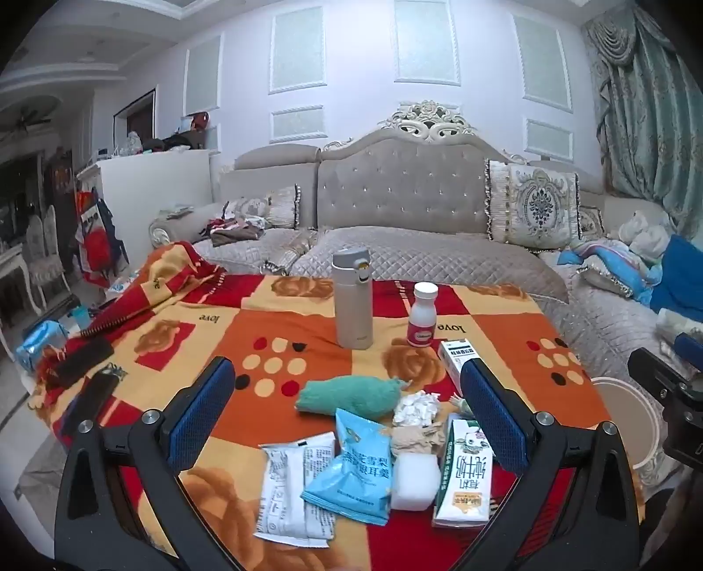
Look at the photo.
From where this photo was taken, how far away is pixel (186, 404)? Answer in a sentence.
The estimated depth of pixel (186, 404) from the camera is 7.3 centimeters.
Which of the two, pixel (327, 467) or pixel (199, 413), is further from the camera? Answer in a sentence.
For pixel (327, 467) versus pixel (199, 413), the deeper object is pixel (327, 467).
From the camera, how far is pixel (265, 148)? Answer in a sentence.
The range from the camera to pixel (265, 148) is 185.4 centimeters.
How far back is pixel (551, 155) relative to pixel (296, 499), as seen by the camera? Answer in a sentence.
The range offset of pixel (551, 155) beyond pixel (296, 499) is 125.7 centimeters.
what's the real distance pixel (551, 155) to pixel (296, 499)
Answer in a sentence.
Pixel (551, 155) and pixel (296, 499) sit about 237.9 centimeters from each other.
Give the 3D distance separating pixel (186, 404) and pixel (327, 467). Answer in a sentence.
The 3D distance between pixel (186, 404) and pixel (327, 467) comes to 21.1 centimeters.
